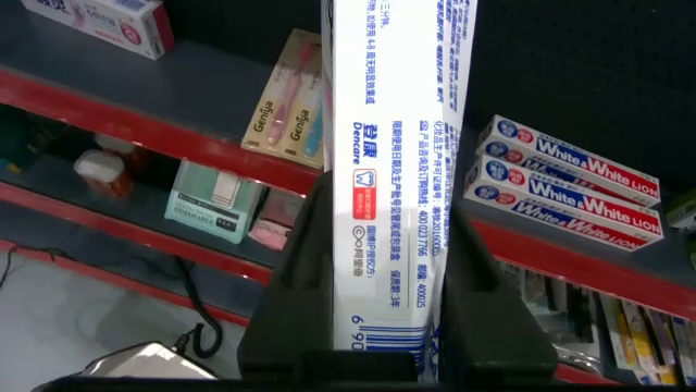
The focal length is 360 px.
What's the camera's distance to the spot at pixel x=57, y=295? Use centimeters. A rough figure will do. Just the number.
112
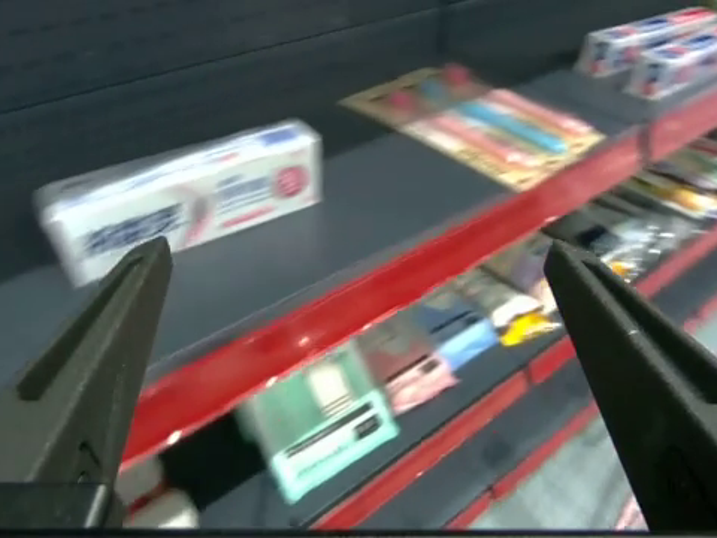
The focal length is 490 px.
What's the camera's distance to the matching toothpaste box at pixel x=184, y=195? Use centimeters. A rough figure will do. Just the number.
34
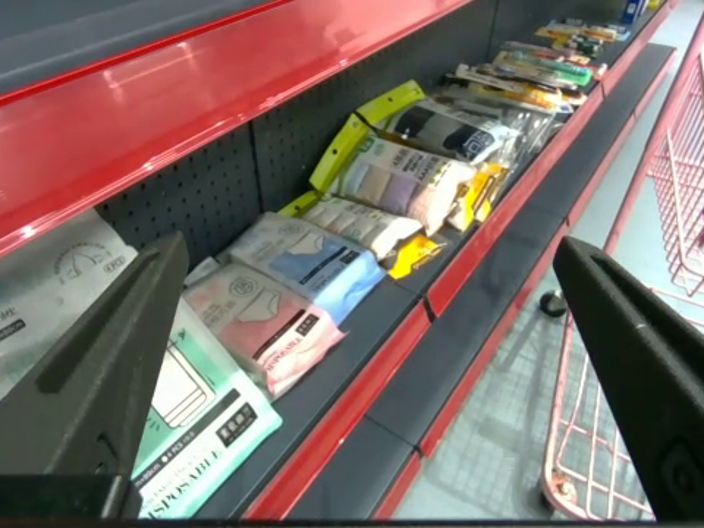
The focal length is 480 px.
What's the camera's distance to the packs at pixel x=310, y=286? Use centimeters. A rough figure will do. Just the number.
60
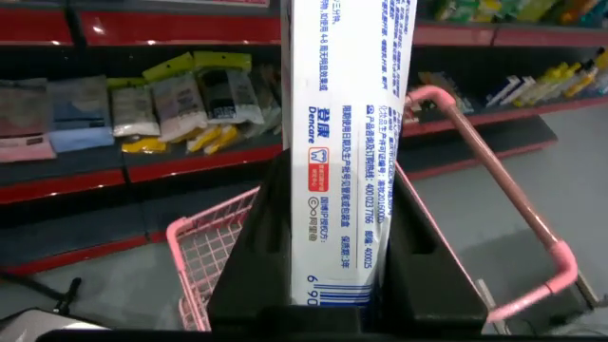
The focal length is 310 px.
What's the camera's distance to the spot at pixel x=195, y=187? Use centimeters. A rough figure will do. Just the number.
118
